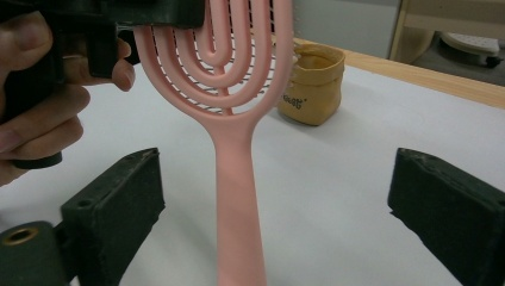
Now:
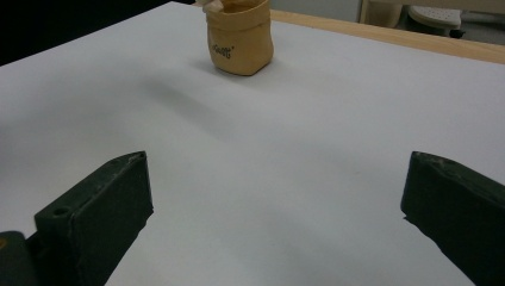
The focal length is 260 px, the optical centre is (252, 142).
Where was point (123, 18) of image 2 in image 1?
hidden
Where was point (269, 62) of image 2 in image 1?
[335, 112]
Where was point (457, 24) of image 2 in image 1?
[495, 51]
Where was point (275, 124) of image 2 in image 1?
[355, 187]
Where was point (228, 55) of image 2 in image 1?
[298, 105]
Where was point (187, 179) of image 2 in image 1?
[274, 245]
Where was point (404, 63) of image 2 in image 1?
[481, 124]
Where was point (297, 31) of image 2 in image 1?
[356, 75]
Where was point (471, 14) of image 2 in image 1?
out of view
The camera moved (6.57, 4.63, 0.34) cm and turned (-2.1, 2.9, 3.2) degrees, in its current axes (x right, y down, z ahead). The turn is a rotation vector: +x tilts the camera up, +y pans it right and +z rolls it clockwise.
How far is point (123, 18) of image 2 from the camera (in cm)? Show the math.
In image 1: hidden, so can't triangulate
Depth by eye ≈ 62.8 cm
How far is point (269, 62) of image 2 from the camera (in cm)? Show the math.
In image 1: (335, 112)
Lens distortion: small
With the camera's turn undone = (335, 112) rotated by (2.1, -2.9, -3.2) degrees = (319, 99)
Shift in x = 319 − 269 = 50 px
Pixels from centre = 319 − 252 = 67 px
Depth = (focal length × move right − pixels from centre × move ahead) ÷ shift = (260 × 6.57 − 67 × 0.34) ÷ 50 = (1708.2 − 22.78) ÷ 50 = 1685.42 ÷ 50 = 33.7 cm
